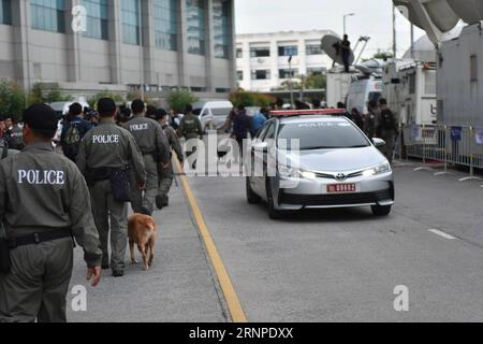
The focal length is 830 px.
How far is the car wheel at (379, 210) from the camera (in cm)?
1310.9
